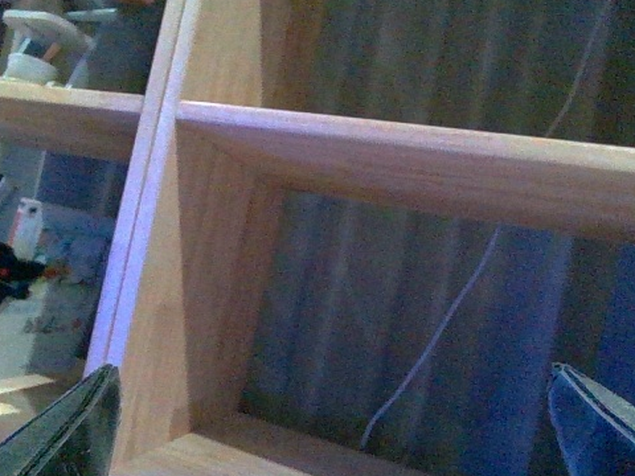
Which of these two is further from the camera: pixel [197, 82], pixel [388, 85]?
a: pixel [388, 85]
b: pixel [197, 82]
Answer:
a
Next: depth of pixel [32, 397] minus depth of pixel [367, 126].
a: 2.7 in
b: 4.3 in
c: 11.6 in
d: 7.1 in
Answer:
d
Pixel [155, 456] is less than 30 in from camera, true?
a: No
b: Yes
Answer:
b
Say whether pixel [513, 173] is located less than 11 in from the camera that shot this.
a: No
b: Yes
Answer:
a
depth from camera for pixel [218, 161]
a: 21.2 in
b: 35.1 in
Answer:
a
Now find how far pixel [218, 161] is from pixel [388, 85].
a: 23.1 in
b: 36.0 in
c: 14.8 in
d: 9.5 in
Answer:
c
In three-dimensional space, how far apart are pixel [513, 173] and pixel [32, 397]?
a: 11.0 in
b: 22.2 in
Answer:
b
